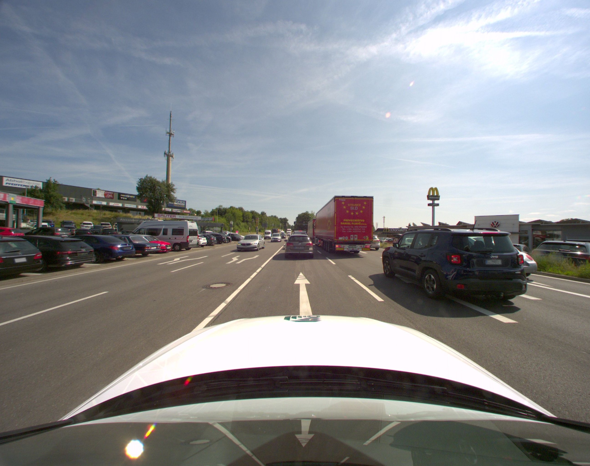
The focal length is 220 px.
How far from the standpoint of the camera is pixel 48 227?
34.6 m

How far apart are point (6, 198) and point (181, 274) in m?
30.7

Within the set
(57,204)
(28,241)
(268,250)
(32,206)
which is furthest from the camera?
(57,204)

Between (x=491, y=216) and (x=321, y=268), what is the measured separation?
32.6 m

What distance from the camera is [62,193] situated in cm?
6037

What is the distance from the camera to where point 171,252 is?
1693 cm

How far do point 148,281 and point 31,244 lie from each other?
5373 mm

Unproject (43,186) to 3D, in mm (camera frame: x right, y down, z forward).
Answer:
(-66541, -11516, 57490)

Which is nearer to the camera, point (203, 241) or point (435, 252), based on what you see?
point (435, 252)

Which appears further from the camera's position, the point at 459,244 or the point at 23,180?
the point at 23,180

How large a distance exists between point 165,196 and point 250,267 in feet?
222

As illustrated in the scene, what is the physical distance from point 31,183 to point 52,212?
1191 centimetres

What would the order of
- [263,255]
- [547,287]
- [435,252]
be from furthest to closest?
[263,255]
[547,287]
[435,252]

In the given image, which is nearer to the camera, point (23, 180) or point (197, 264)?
point (197, 264)

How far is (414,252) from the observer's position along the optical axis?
592cm

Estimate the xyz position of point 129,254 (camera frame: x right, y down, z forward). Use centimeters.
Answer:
(-983, 129, 1280)

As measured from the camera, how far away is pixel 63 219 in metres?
51.8

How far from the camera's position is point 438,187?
53072 millimetres

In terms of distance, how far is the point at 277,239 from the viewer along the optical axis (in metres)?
40.2

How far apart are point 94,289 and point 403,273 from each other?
29.1 ft

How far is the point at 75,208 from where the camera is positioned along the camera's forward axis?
62568 mm

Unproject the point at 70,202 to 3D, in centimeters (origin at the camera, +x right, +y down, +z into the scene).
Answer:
(-6244, -788, 6027)

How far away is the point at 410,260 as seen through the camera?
6.04 metres
